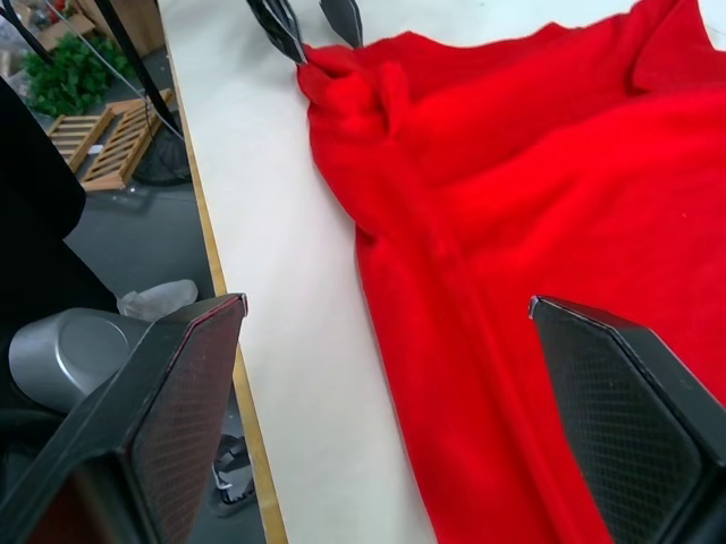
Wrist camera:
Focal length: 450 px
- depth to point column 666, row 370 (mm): 64
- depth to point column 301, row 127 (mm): 311
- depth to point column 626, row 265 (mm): 217
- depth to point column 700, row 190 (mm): 235
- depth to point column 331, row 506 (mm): 165
